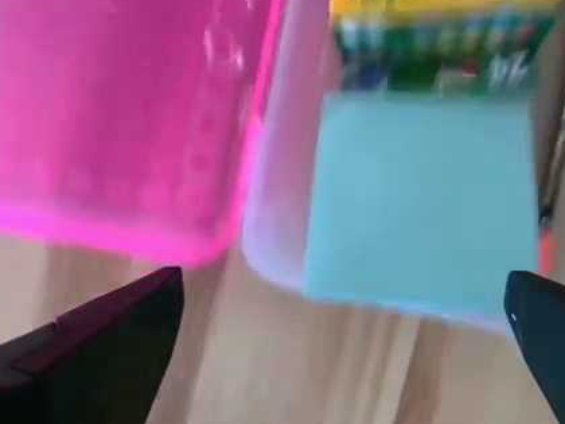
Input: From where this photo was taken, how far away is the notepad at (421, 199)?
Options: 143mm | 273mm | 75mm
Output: 143mm
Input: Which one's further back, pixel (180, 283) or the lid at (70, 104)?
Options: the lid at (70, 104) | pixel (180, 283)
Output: the lid at (70, 104)
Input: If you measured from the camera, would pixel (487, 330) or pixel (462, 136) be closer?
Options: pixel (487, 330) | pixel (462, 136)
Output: pixel (462, 136)
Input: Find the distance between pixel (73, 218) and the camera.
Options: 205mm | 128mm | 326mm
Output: 205mm
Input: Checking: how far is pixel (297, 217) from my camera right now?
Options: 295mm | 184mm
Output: 184mm
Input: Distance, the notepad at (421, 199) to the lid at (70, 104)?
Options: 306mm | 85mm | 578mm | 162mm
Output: 162mm
